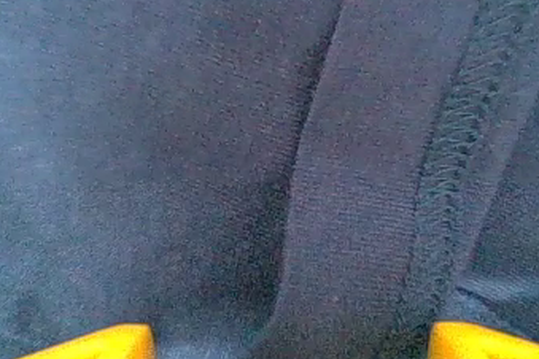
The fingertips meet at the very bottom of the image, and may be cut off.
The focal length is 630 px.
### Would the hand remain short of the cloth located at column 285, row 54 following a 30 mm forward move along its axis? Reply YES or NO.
NO

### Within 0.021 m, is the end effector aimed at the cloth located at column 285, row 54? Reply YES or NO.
NO

